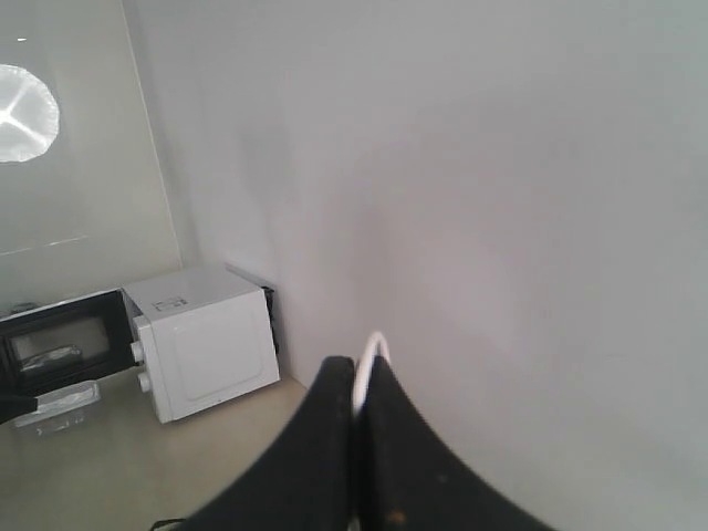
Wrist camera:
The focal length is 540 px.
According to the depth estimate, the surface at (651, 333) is 52 cm from the camera.
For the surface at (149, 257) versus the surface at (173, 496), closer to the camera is the surface at (173, 496).
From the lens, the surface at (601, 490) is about 61 cm away.
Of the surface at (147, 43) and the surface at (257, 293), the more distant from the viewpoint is the surface at (147, 43).
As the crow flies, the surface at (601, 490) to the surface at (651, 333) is 22 cm.
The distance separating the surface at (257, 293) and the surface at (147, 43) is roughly 103 cm.
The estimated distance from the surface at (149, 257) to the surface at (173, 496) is 130 cm.
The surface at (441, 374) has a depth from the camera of 83 cm.
